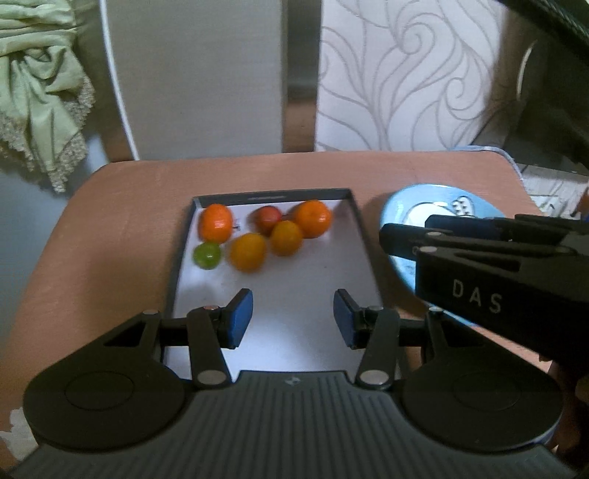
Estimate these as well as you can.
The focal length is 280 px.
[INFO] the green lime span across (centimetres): 2.8
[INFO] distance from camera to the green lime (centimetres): 25.6
